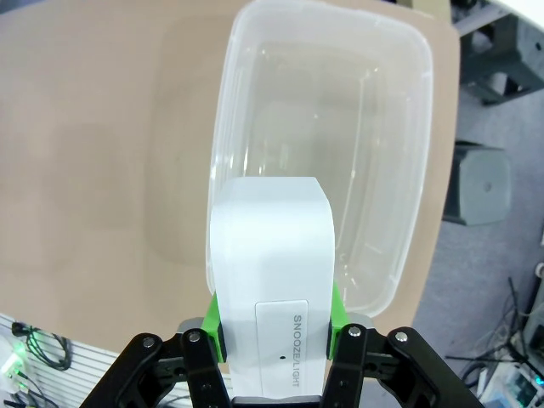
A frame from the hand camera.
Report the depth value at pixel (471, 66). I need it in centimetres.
approx. 102.1 centimetres
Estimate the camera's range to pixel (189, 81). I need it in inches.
approx. 14.4 inches
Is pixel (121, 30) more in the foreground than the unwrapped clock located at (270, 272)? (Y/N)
N
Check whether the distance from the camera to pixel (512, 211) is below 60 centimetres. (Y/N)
N
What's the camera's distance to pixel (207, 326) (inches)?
approx. 4.4 inches
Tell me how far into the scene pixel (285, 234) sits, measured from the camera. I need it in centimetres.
approx. 10.3 centimetres
